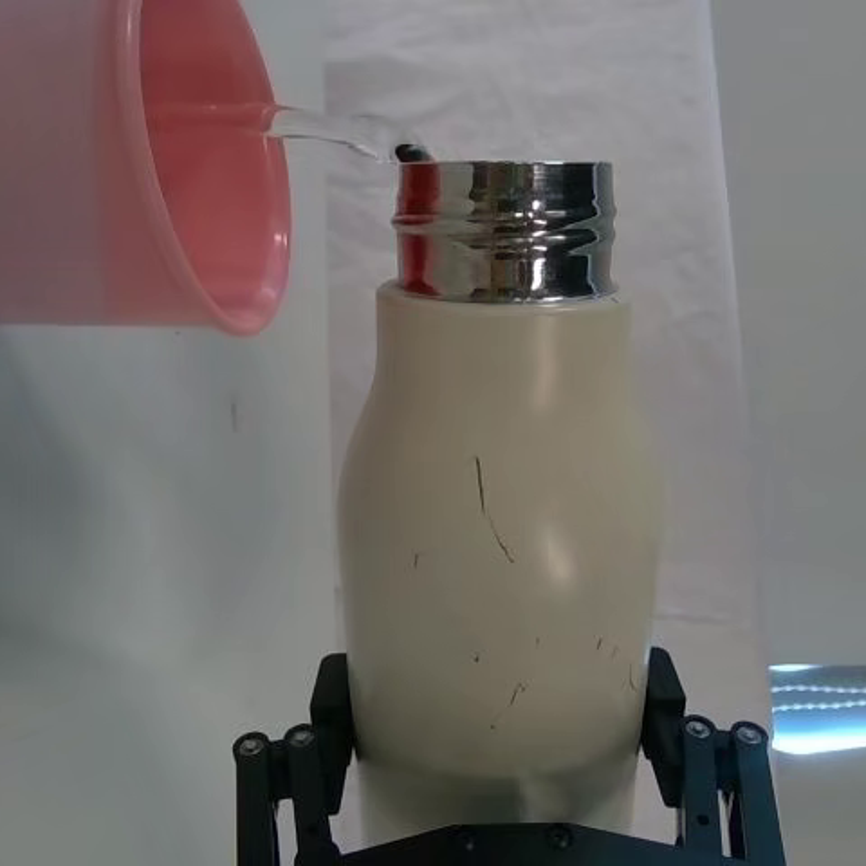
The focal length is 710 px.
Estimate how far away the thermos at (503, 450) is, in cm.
13.5
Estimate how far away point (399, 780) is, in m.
0.150
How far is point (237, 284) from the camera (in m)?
0.151
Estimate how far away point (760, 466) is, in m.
0.795
